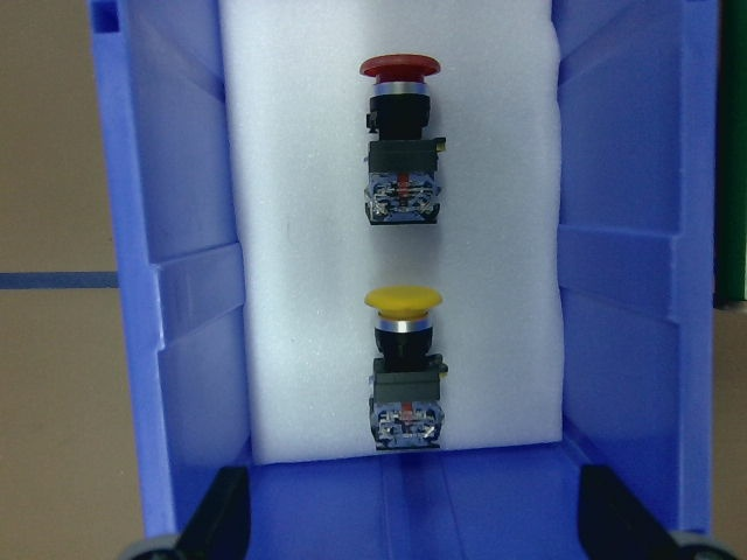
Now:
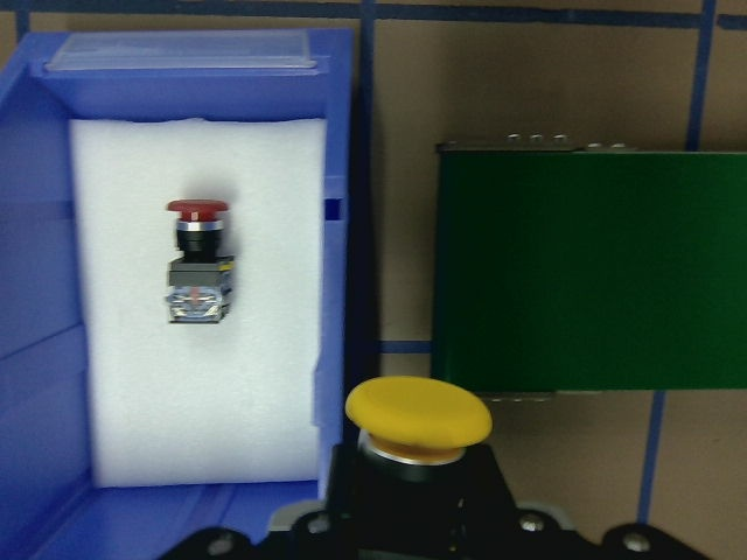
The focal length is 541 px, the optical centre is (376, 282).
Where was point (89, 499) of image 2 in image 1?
[254, 480]
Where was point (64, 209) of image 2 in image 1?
[215, 84]
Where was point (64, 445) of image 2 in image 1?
[231, 401]
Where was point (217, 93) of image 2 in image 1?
out of view
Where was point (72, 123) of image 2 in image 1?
out of view
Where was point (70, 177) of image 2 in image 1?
[221, 49]
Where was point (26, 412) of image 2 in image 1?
[200, 343]
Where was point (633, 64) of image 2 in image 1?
out of view
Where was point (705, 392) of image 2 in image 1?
out of view
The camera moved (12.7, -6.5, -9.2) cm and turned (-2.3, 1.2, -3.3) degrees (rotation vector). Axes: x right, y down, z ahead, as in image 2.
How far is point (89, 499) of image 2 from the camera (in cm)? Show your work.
In image 1: (254, 480)
Lens distortion: small
Corrected for the turn = (254, 480) rotated by (2.3, -1.2, 3.3) degrees = (233, 449)
Parallax in x = 233 - 89 = 144 px
Pixels from centre = 233 - 376 = -143 px
Depth = (focal length * move right - pixels from centre * move ahead) / parallax = (541 * 12.7 - (-143) * (-9.2)) / 144 = (6870.7 - 1315.6) / 144 = 5555.1 / 144 = 38.6 cm
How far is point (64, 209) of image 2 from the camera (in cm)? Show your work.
In image 1: (215, 84)
Lens distortion: small
Corrected for the turn = (215, 84) rotated by (2.3, -1.2, 3.3) degrees = (212, 48)
Parallax in y = 48 - 209 = -161 px
Pixels from centre = 48 - 282 = -234 px
Depth = (focal length * move down - pixels from centre * move ahead) / parallax = (541 * (-6.5) - (-234) * (-9.2)) / (-161) = (-3516.5 - 2152.8) / (-161) = -5669.3 / (-161) = 35.2 cm
